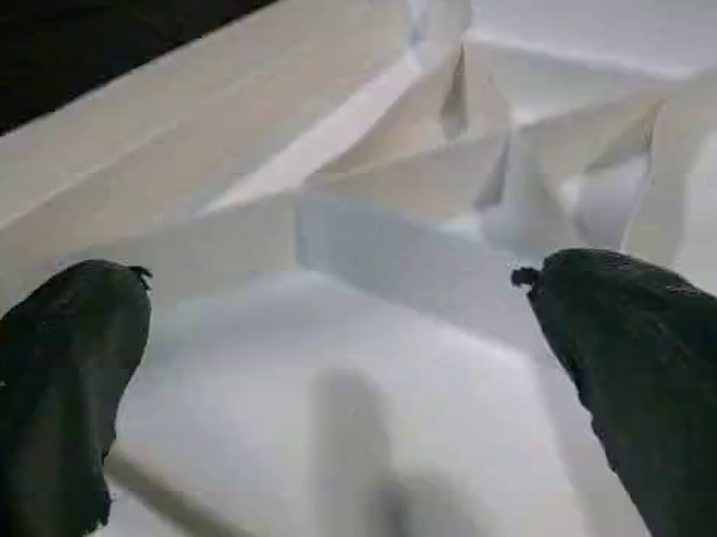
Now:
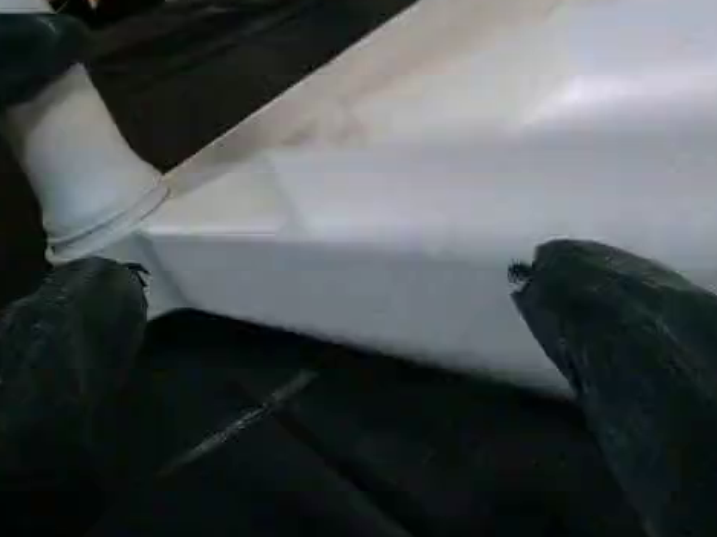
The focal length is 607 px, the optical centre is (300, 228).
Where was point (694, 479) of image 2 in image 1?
on the gripper
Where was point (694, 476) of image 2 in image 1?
on the gripper
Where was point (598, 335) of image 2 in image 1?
on the gripper
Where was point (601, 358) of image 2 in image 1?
on the gripper
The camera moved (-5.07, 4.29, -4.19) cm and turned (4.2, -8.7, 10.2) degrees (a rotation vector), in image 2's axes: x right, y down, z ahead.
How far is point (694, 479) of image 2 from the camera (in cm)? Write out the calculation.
Match in image 1: it moves with the camera, so can't triangulate
Depth ≈ 6.7 cm
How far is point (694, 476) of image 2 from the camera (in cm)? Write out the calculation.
Match in image 1: it moves with the camera, so can't triangulate
Depth ≈ 6.7 cm
